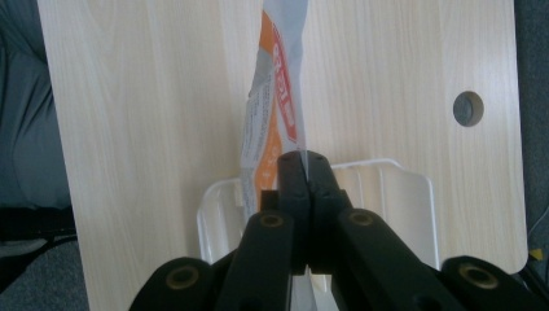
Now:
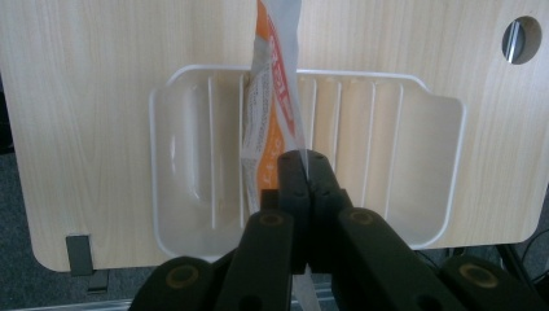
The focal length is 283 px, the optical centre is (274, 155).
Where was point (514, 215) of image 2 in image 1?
[505, 250]
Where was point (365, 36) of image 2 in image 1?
[346, 129]
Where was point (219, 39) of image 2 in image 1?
[233, 152]
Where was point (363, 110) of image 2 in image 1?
[355, 186]
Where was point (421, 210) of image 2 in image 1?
hidden
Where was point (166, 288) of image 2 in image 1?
on the gripper
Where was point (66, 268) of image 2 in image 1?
out of view
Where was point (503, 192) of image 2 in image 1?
[489, 231]
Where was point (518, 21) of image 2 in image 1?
[462, 94]
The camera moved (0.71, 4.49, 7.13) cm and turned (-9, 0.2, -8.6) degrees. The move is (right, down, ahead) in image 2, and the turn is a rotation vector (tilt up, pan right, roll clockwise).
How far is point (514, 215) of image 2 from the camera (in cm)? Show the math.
Same point in image 1: (505, 250)
Lens distortion: small
With the camera's turn undone = (505, 250) rotated by (9, -0.2, 8.6) degrees = (480, 234)
Shift in x = 480 − 514 = -34 px
Pixels from centre = 480 − 274 = 206 px
Depth = (focal length × move right − pixels from centre × move ahead) ÷ shift = (283 × 0.71 − 206 × 7.13) ÷ (-34) = (200.93 − 1468.78) ÷ (-34) = -1267.85 ÷ (-34) = 37.3 cm
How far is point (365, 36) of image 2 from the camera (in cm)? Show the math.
Same point in image 1: (346, 129)
Lens distortion: small
With the camera's turn undone = (346, 129) rotated by (9, -0.2, 8.6) degrees = (353, 95)
Shift in y = 95 − 36 = 59 px
Pixels from centre = 95 − 155 = -60 px
Depth = (focal length × move down − pixels from centre × move ahead) ÷ shift = (283 × 4.49 − (-60) × 7.13) ÷ 59 = (1270.67 − (-427.8)) ÷ 59 = 1698.47 ÷ 59 = 28.8 cm
